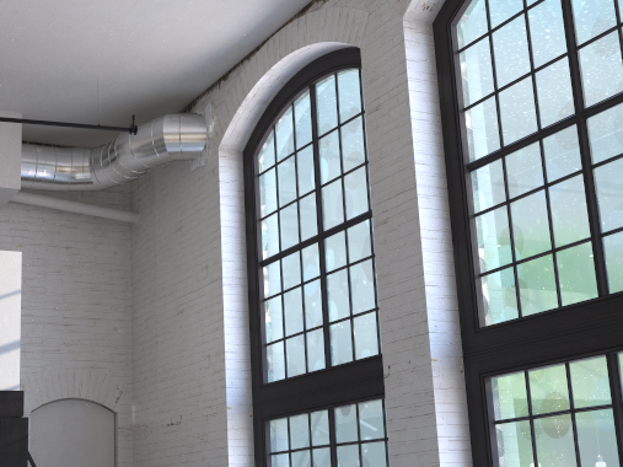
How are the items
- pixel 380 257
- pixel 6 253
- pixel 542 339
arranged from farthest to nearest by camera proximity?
1. pixel 6 253
2. pixel 380 257
3. pixel 542 339

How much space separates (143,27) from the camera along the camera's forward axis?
9140mm

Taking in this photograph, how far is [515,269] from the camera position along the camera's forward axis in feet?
22.8

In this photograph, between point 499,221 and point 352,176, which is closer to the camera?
point 499,221

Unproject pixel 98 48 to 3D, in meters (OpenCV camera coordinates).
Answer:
(-1.88, -1.63, 9.49)

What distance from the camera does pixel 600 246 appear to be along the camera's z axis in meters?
6.32

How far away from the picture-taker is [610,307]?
6157 mm

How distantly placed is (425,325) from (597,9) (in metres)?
2.24

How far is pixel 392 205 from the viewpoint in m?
7.62

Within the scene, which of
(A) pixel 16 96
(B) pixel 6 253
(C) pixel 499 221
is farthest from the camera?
(A) pixel 16 96

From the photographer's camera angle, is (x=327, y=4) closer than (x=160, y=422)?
Yes

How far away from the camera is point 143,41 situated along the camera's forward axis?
9.40m

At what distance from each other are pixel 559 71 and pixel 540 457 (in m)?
2.33

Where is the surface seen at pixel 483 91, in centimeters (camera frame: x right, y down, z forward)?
(115, -95, 736)

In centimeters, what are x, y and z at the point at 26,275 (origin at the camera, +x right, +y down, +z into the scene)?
(-300, 45, 1133)

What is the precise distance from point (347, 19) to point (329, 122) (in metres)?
1.04

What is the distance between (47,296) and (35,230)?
2.39 feet

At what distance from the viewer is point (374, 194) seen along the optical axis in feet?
25.7

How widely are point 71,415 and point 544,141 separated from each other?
6472 millimetres

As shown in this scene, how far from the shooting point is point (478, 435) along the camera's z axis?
7040mm

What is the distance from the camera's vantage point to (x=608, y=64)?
21.0 feet

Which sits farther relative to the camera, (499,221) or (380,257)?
(380,257)

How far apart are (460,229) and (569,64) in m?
1.35
